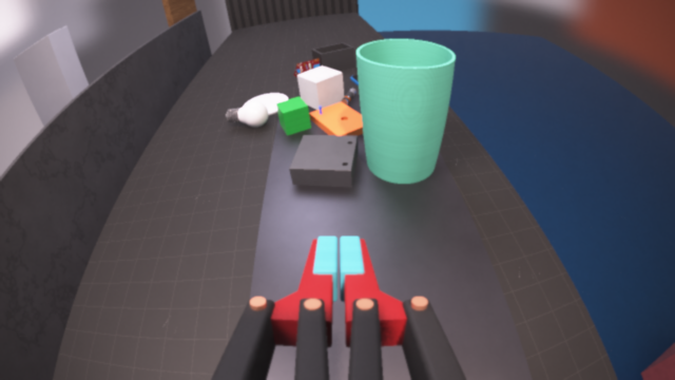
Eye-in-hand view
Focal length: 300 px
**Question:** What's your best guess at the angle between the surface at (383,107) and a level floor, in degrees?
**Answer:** 88

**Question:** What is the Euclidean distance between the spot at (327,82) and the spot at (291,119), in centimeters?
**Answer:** 10.6

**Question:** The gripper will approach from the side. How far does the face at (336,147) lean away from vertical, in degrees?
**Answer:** 90

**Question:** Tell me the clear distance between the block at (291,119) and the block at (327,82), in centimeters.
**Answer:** 3.4

